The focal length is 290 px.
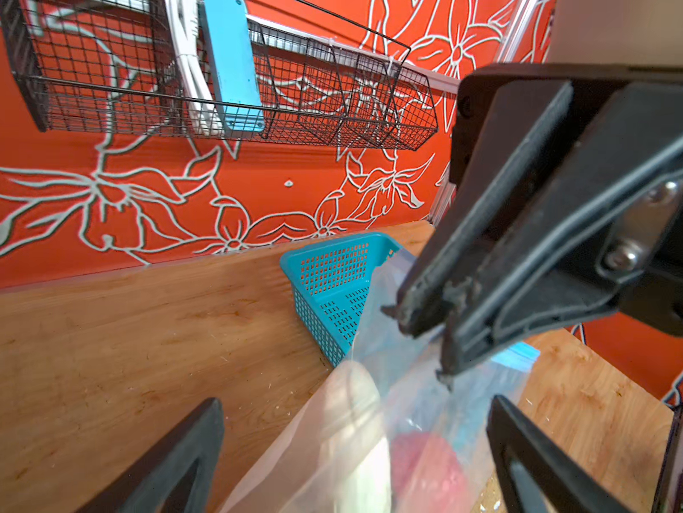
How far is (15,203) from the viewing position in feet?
1.40

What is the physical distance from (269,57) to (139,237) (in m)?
0.38

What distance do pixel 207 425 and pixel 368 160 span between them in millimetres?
713

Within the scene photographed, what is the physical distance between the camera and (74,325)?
1.426ft

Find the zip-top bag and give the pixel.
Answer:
(460, 400)

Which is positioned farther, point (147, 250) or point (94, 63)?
point (147, 250)

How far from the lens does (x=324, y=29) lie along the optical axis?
494mm

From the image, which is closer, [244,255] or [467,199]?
[467,199]

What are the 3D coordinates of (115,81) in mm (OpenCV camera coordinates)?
(-310, -225, 400)

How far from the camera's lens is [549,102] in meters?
0.08

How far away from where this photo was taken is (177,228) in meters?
0.57

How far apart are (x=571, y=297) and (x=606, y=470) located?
1.890 feet

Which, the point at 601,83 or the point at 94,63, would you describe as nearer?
the point at 601,83

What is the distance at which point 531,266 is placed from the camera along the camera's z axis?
0.197 feet

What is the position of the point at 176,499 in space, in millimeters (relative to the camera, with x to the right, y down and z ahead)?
(-45, 62, 83)

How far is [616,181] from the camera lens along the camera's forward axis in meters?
0.06

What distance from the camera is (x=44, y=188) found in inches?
17.01
